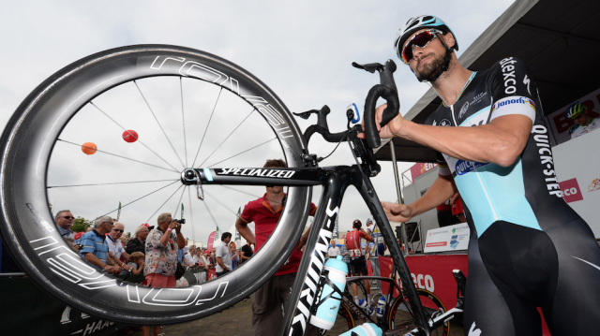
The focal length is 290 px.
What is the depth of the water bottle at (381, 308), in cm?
367.3
